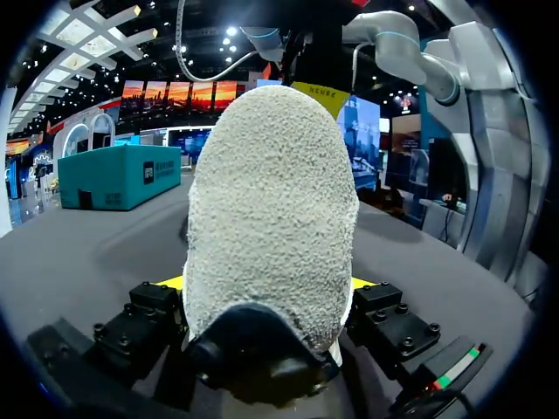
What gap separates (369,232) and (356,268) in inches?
5.13

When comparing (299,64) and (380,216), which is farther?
(380,216)

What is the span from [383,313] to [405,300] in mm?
110

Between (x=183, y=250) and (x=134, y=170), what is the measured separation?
0.27m

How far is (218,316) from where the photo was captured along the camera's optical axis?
0.137 ft

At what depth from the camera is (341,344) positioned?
0.09m

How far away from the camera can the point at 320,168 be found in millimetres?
48

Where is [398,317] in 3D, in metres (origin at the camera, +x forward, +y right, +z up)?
(0.051, 0.049, -0.042)

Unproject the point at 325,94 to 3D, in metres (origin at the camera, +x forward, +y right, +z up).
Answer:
(0.074, 0.025, 0.055)

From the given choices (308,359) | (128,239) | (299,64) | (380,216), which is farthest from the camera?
(380,216)

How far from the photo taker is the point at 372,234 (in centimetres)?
27.8

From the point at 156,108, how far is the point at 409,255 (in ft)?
20.55

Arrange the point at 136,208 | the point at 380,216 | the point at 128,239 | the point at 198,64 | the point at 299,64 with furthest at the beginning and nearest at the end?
1. the point at 198,64
2. the point at 380,216
3. the point at 136,208
4. the point at 128,239
5. the point at 299,64

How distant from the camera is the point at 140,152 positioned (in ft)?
1.07

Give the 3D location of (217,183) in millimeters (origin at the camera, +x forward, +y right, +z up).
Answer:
(48, -15, 7)

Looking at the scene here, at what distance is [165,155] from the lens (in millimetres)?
476

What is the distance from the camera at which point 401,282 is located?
0.15 m

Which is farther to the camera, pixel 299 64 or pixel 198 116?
pixel 198 116

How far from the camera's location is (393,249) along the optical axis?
22.5 centimetres

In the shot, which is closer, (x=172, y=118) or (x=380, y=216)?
(x=380, y=216)

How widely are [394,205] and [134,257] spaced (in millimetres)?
4520

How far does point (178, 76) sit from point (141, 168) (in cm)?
597.6

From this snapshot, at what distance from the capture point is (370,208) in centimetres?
46.1
